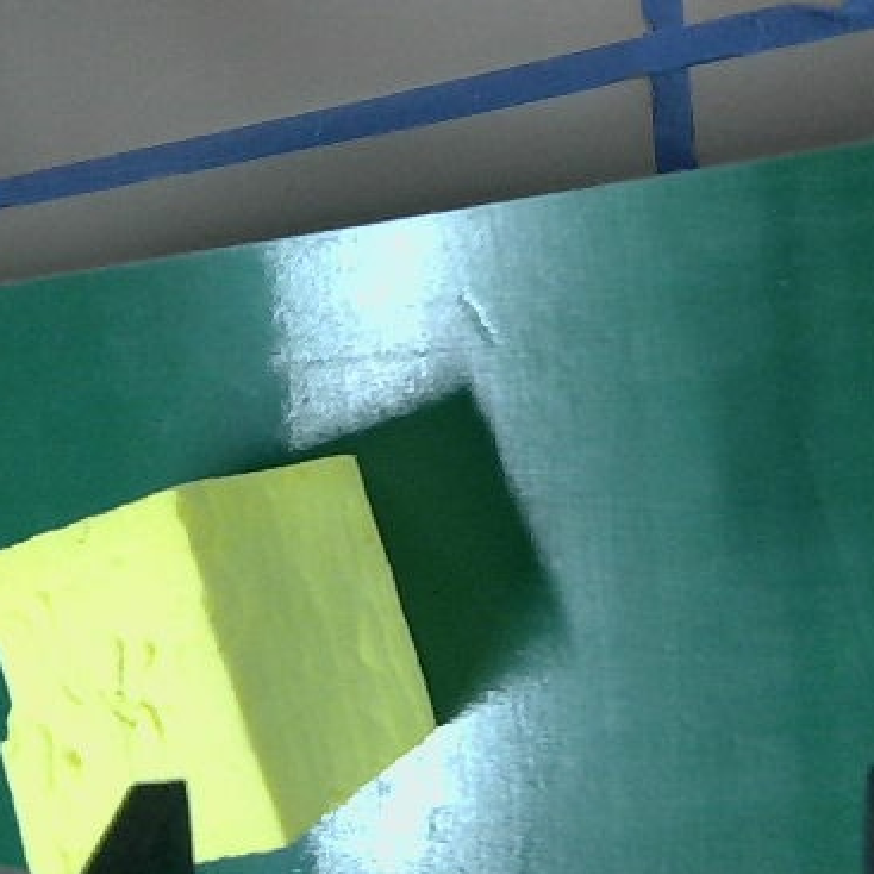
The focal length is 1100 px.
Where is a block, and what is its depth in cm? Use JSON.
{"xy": [203, 637], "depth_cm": 18.5}
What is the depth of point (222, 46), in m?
0.32
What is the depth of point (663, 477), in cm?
20.8
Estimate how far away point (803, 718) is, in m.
0.20
